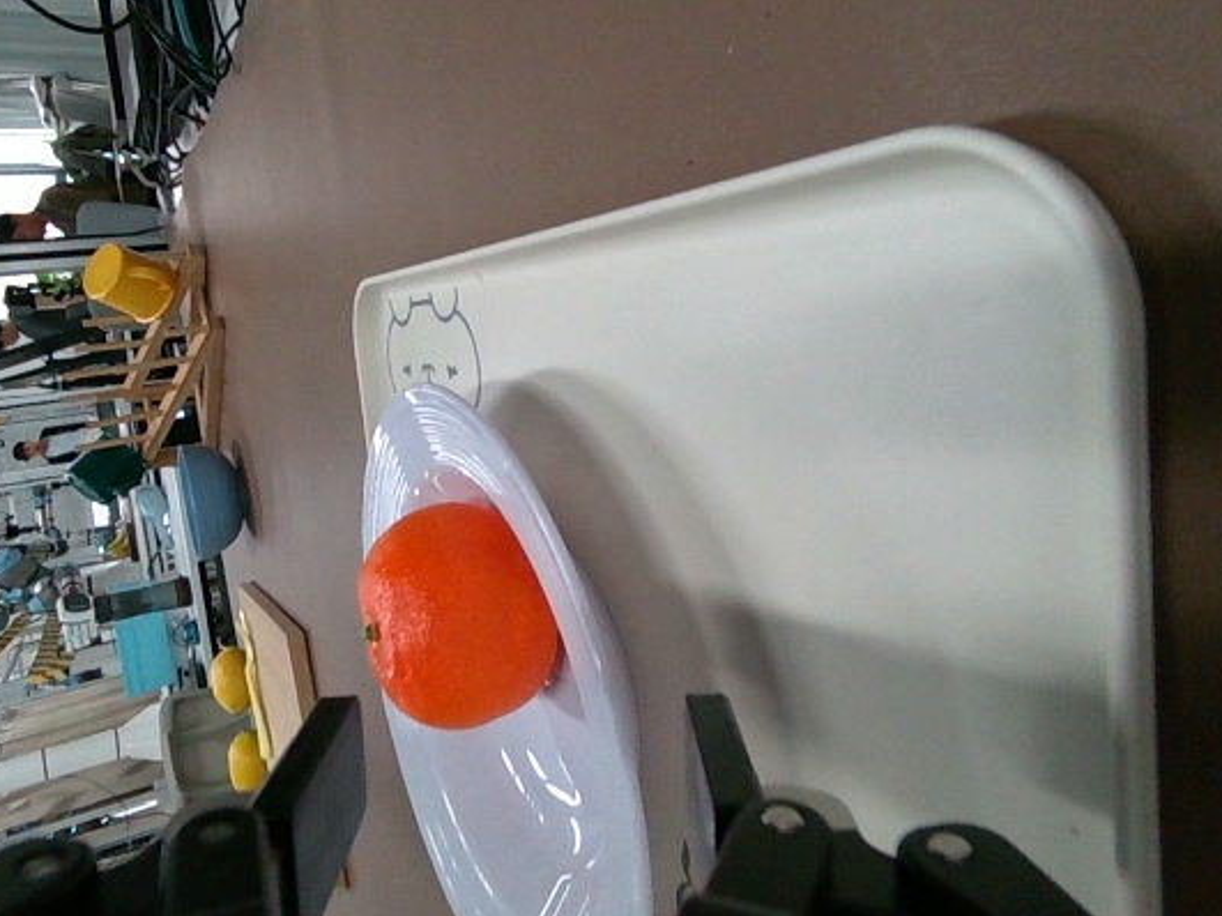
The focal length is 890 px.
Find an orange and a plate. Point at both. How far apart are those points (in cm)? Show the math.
Orange: at (456, 615), depth: about 26.6 cm
Plate: at (530, 841), depth: about 34.5 cm
Difference across the image: about 10.8 cm
Depth difference = 34.5 - 26.6 = 7.9 cm
Straight-line distance = sqrt(difference across the image^2 + depth difference^2) = sqrt(10.8^2 + 7.9^2) = 13.4 cm
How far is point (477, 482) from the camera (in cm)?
29.2
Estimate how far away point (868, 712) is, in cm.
18.6
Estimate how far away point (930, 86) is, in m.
0.156
